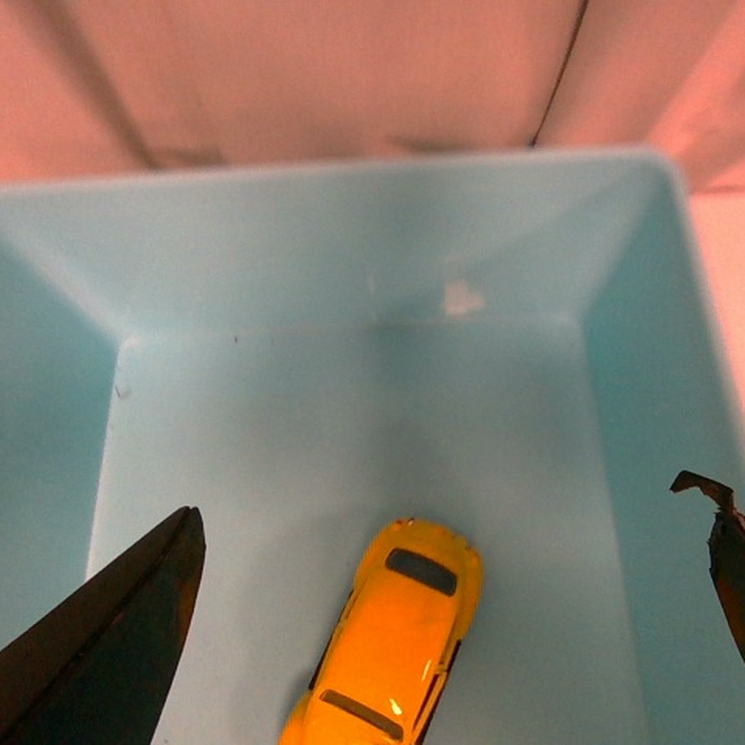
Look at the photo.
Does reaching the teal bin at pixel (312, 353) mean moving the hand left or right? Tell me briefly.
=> From what I can see, left.
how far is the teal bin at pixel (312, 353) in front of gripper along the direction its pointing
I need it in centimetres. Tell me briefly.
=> The teal bin at pixel (312, 353) is 17.6 cm ahead.
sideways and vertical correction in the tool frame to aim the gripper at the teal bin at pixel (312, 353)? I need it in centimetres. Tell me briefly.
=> Shift 4.4 cm to the left and 6.2 cm down.
